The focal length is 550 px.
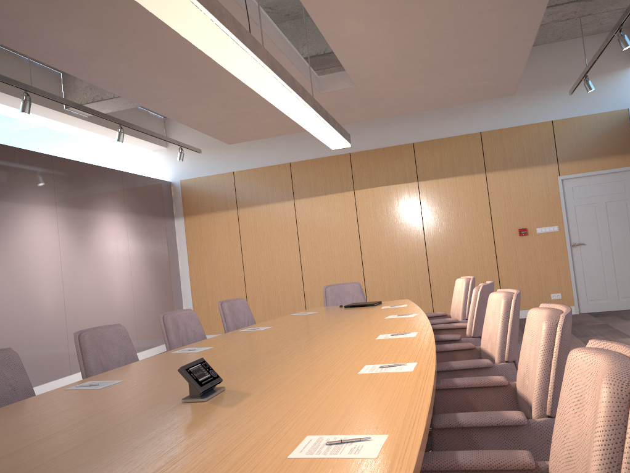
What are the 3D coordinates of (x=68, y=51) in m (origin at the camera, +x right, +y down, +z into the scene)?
(-1.94, -1.45, 4.31)

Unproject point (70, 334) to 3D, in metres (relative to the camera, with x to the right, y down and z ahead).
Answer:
(-3.23, 1.29, 7.24)

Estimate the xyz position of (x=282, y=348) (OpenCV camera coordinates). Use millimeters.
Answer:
(-194, 663, 3241)

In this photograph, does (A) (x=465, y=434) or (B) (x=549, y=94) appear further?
(B) (x=549, y=94)

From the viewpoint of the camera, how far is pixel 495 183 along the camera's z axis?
8790 millimetres

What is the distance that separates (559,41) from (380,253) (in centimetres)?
437

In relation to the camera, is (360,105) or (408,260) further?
(408,260)

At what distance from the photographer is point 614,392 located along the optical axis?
1.08 metres

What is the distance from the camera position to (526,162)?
8678mm

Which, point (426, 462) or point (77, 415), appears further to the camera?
point (77, 415)

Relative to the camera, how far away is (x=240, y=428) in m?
1.69

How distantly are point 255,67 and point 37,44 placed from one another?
2.03 m

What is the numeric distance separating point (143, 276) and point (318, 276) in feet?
9.60

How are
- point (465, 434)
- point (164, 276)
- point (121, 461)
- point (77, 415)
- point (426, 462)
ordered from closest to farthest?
point (121, 461) < point (426, 462) < point (465, 434) < point (77, 415) < point (164, 276)

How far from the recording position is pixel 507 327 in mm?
2941

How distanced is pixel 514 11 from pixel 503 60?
121cm

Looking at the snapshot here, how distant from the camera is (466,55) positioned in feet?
17.7

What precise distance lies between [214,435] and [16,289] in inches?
228

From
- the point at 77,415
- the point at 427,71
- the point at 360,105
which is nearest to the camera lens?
the point at 77,415

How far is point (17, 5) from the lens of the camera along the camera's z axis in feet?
11.6

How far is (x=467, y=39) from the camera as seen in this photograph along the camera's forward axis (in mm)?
4982

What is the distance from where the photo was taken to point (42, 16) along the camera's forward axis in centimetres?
372

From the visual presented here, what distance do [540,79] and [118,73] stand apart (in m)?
6.60
